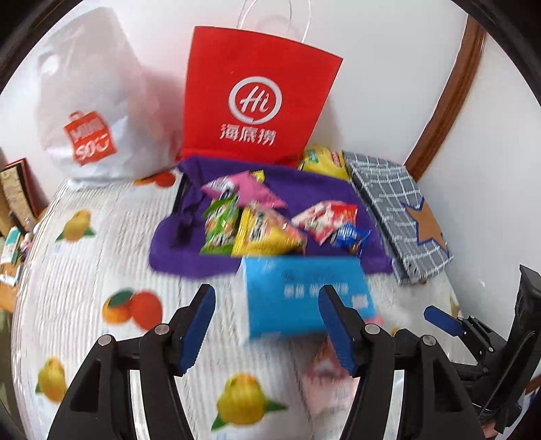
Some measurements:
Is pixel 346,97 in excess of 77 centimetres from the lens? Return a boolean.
false
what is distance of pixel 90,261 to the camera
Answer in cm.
21.1
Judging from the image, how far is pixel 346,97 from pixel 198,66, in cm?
35.7
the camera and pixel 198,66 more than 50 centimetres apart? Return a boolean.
false
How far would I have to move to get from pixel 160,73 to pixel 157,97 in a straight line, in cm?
7.9
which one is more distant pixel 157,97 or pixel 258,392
pixel 157,97
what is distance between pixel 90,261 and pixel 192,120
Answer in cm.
26.9
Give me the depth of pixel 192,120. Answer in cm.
29.0
